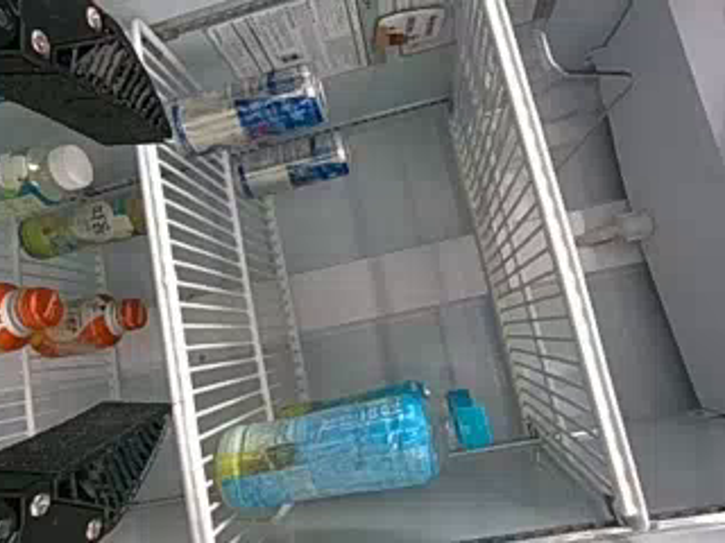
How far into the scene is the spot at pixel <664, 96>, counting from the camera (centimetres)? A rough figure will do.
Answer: Around 52 centimetres.
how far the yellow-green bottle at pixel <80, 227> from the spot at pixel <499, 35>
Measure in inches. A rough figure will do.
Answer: I get 20 inches.
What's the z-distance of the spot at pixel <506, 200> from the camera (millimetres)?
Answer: I'd estimate 478 millimetres.
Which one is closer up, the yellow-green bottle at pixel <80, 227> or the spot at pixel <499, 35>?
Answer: It's the spot at pixel <499, 35>.
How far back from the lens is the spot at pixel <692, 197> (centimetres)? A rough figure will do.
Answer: I'd estimate 51 centimetres.
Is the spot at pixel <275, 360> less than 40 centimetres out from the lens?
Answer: no
